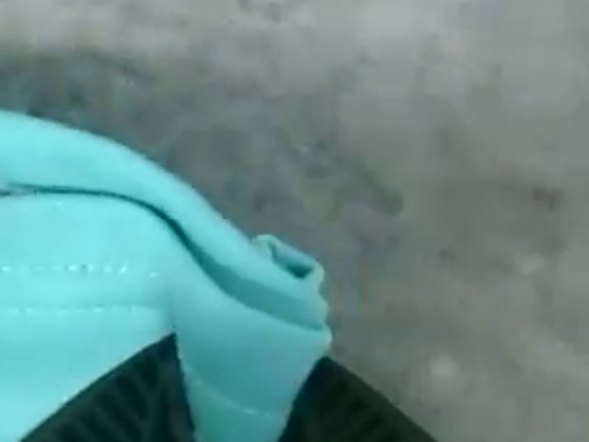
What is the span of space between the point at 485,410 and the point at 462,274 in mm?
27

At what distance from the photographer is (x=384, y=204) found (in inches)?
5.84

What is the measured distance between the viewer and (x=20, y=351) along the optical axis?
0.14 metres

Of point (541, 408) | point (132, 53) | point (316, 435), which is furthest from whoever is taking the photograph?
point (541, 408)

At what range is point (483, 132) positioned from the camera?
14.7cm

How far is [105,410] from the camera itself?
0.362ft

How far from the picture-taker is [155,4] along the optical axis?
0.446 feet

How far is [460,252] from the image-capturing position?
0.15 meters

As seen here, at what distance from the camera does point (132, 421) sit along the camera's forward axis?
110 millimetres

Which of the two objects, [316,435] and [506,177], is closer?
[316,435]

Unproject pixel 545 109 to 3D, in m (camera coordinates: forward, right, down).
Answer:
(0.148, 0.042, -0.019)

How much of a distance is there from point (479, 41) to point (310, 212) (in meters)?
0.04

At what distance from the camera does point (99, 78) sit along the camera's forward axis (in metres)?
0.14

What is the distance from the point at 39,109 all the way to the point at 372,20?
5.5cm

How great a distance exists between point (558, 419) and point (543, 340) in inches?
0.66

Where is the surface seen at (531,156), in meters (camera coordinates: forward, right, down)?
(0.149, 0.041, -0.011)

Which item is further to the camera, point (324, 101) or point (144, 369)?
point (324, 101)

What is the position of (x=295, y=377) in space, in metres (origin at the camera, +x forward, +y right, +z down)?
(0.123, 0.000, 0.022)

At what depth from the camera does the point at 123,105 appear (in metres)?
0.14

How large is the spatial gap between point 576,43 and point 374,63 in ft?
0.11

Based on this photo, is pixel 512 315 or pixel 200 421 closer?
pixel 200 421

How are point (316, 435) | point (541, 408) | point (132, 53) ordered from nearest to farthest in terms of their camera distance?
1. point (316, 435)
2. point (132, 53)
3. point (541, 408)
